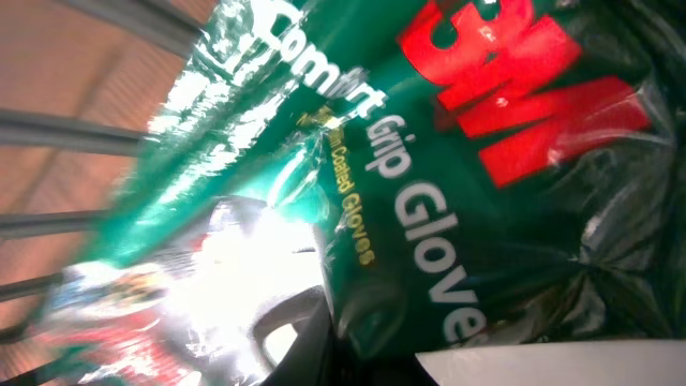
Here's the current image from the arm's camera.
Prompt: How far does the surface at (x=286, y=362) sit from the surface at (x=299, y=335)?
Response: 0.4 inches or so.

Prompt: What's the camera's distance to the surface at (x=286, y=362)?
Response: The depth is 2.4 inches.

Prompt: What depth does the camera see the surface at (x=311, y=362) at?
Response: Estimated at 2.4 inches.

Prompt: Quick one: depth of the surface at (x=299, y=335)?
Response: Depth: 2.8 inches.

Prompt: camera to the surface at (x=303, y=357) distance pls
Response: I'd say 2.5 inches.

